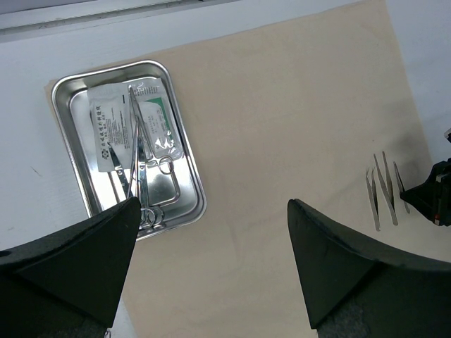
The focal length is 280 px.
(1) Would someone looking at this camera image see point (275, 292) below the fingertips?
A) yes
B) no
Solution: A
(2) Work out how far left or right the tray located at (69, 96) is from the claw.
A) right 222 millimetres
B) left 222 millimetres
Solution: B
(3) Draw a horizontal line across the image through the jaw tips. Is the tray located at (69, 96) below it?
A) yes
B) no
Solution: B
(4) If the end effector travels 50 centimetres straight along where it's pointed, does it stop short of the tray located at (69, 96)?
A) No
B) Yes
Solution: A
